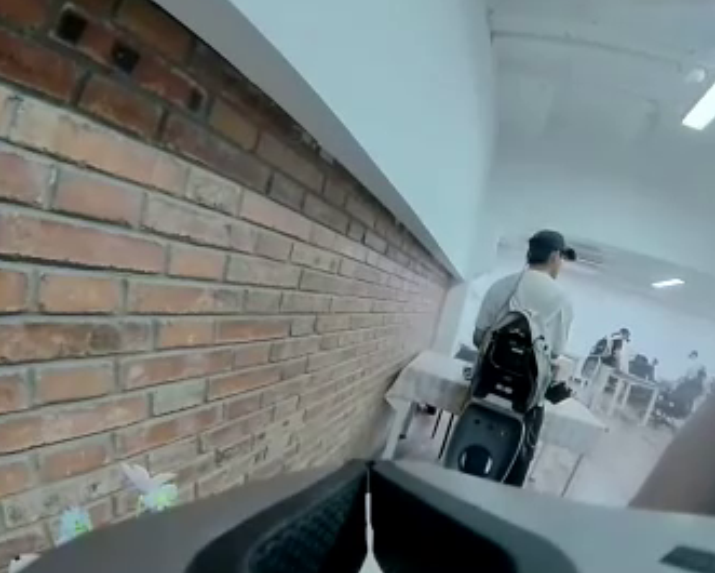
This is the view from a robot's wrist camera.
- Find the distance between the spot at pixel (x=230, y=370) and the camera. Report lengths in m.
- about 0.614 metres
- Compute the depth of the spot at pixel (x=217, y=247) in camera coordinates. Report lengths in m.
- about 0.525 metres
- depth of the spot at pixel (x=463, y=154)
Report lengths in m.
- about 1.549 metres
